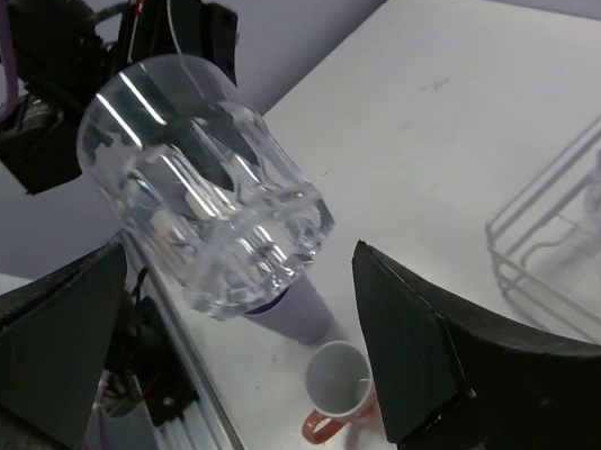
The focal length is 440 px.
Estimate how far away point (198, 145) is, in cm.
16.2
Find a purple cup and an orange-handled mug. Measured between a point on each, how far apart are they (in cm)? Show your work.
Purple cup: pixel (297, 314), depth: about 47.0 cm
Orange-handled mug: pixel (338, 378), depth: about 44.7 cm
Gap in the image plane: about 7.1 cm
Depth gap = 47.0 - 44.7 = 2.3 cm
Straight-line distance = sqrt(gap in the image plane^2 + depth gap^2) = sqrt(7.1^2 + 2.3^2) = 7.5 cm
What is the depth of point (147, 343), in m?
0.60
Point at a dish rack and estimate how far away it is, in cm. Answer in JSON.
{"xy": [545, 237], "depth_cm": 46.6}
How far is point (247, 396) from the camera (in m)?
0.54
